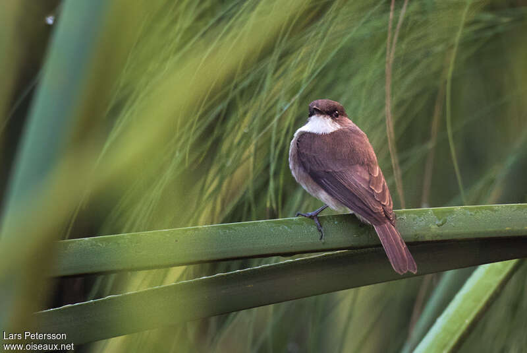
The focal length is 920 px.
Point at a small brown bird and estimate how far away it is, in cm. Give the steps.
Position in the image: (346, 175)
Edges: (309, 105), (413, 272)
Span in the image = sqrt((413 - 309)**2 + (272 - 105)**2) = 197 px
Actual span ~ 12.4 cm
Distance from the camera = focal length * actual span / span in the image = 920 * 12.4 / 197 = 57.9 cm
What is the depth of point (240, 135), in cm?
42.1
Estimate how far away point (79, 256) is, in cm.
35.6
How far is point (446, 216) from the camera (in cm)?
38.9
